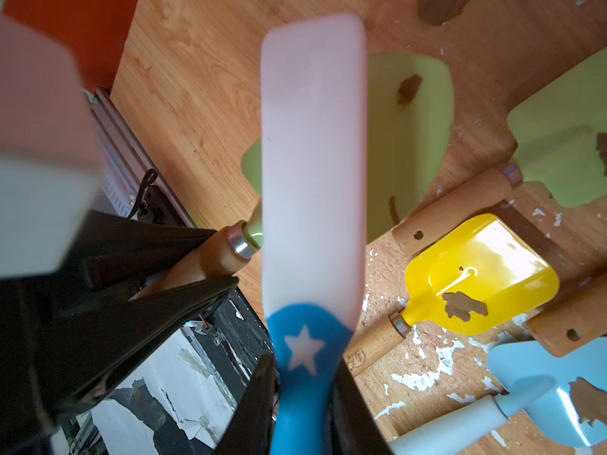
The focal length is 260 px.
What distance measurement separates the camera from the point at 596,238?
0.550 ft

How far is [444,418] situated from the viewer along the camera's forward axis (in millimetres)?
215

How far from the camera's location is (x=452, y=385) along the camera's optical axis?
0.725 feet

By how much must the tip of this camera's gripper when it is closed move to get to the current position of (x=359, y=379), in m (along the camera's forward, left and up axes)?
(0.167, -0.057, -0.096)

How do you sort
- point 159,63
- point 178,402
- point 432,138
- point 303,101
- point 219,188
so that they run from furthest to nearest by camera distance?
point 178,402 → point 159,63 → point 219,188 → point 432,138 → point 303,101

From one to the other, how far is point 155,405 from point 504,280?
57.5 cm

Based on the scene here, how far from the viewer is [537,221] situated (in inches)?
7.13

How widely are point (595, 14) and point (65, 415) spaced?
1.031ft

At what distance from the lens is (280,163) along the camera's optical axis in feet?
0.231

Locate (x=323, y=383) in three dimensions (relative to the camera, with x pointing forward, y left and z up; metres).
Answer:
(0.069, -0.005, -0.039)

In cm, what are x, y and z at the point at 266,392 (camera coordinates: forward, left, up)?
(6.5, 0.9, -3.9)

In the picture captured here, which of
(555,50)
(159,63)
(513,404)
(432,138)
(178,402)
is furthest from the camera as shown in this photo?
(178,402)

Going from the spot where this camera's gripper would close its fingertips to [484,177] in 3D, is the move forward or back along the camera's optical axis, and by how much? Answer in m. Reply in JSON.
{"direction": "forward", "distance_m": 0.079}

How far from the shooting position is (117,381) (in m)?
0.101

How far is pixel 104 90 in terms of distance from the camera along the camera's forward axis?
43.6cm

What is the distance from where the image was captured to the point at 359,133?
65mm

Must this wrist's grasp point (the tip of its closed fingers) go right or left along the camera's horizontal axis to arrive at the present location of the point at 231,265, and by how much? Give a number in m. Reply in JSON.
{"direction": "left", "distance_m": 0.037}

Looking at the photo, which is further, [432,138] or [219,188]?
[219,188]

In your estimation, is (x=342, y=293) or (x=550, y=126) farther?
(x=550, y=126)

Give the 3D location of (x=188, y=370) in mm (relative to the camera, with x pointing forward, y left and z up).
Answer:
(404, 182, -209)

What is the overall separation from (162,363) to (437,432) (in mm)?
422

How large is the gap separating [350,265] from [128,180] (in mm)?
478

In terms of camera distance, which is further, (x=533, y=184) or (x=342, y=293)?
(x=533, y=184)

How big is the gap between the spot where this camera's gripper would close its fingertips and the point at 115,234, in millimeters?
98

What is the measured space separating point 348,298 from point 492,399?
0.215 m

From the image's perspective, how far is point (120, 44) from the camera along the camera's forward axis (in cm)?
41.9

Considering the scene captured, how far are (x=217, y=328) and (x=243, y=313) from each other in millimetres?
56
